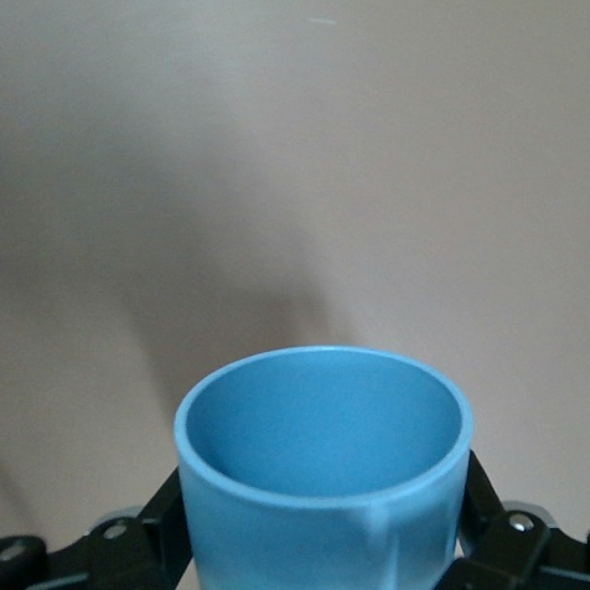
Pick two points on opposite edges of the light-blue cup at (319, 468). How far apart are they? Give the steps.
True span ~ 6.9 cm
Opposite edges: (180, 468), (466, 468)
Span in pixels = 466 - 180 = 286 px
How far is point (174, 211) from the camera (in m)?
0.227
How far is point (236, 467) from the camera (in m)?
0.157
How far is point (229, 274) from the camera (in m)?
0.234
